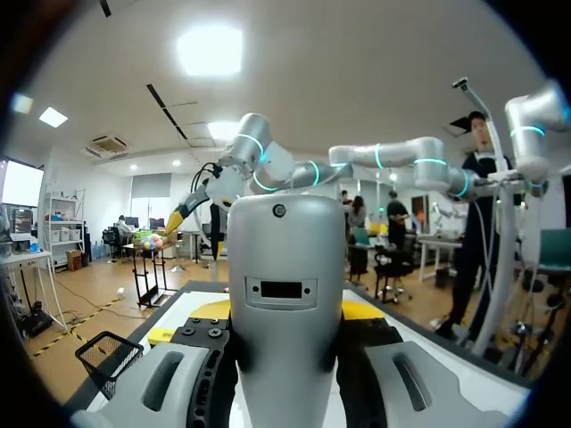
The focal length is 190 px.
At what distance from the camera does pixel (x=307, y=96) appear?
About 208.1 centimeters.
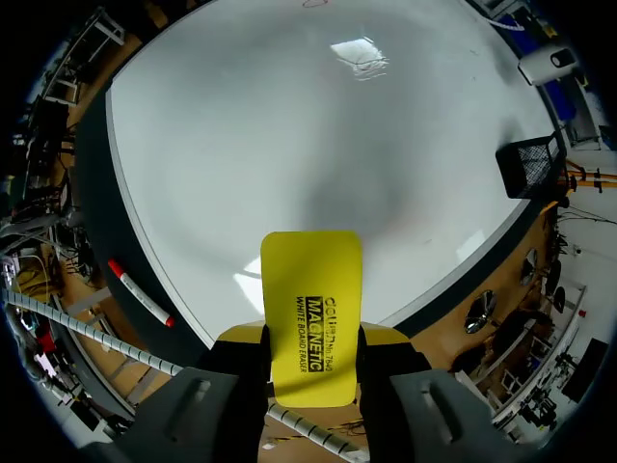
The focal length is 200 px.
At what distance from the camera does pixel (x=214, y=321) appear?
About 20.3 centimeters.
